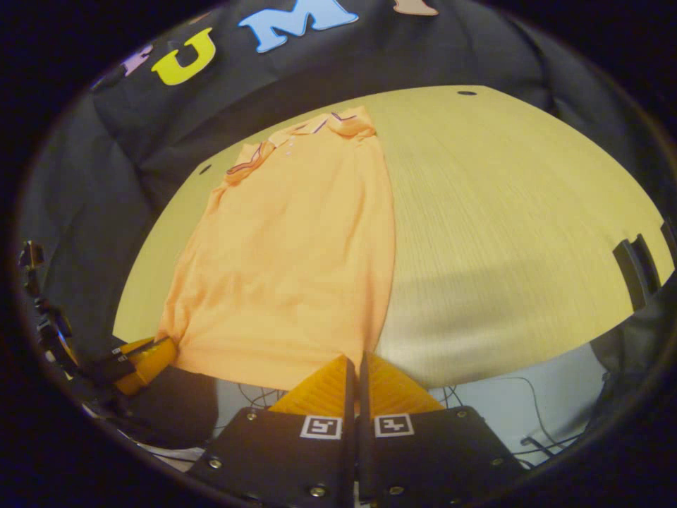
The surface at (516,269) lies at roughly 12.8 cm from the camera.
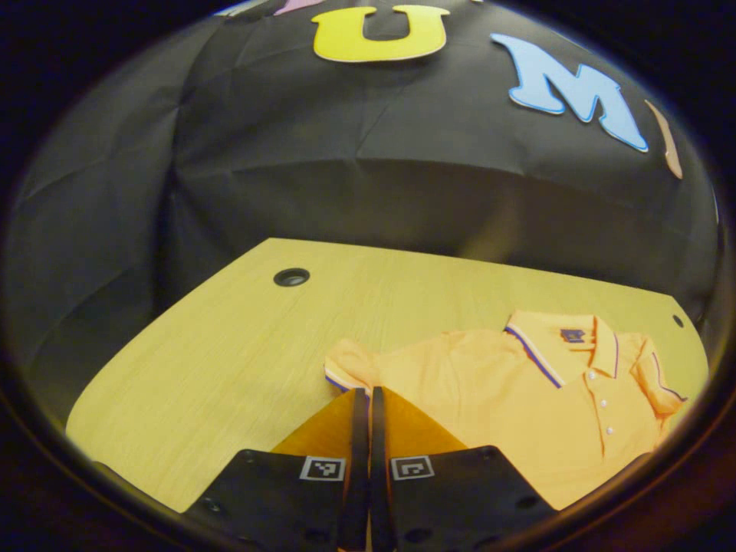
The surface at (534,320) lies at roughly 26.7 cm from the camera.
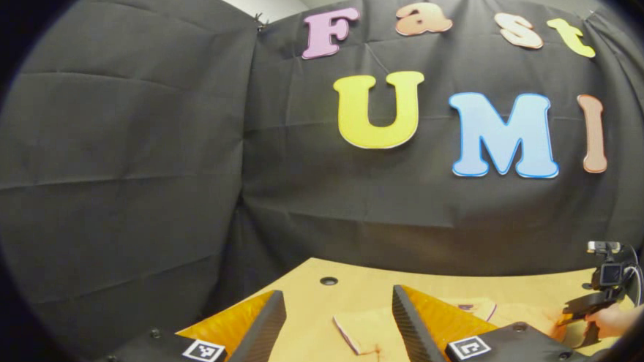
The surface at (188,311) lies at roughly 78.5 cm from the camera.
